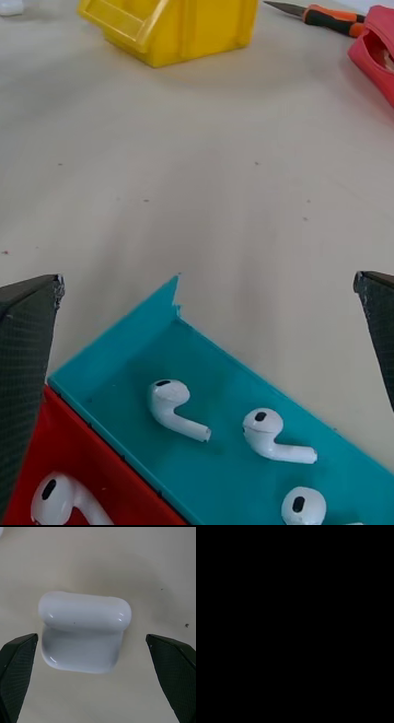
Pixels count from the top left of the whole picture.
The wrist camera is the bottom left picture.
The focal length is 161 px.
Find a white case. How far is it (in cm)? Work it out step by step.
Pixel: (85, 635)
Edges: (43, 628), (122, 637)
Apparent span = √((122 - 43)² + (637 - 628)²) = 80 px
Physical span ≈ 4.9 cm
Depth = focal length × physical span / apparent span = 161 × 4.9 / 80 = 9.9 cm
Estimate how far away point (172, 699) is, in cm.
7.3
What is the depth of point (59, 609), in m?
0.097
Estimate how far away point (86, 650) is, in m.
0.100
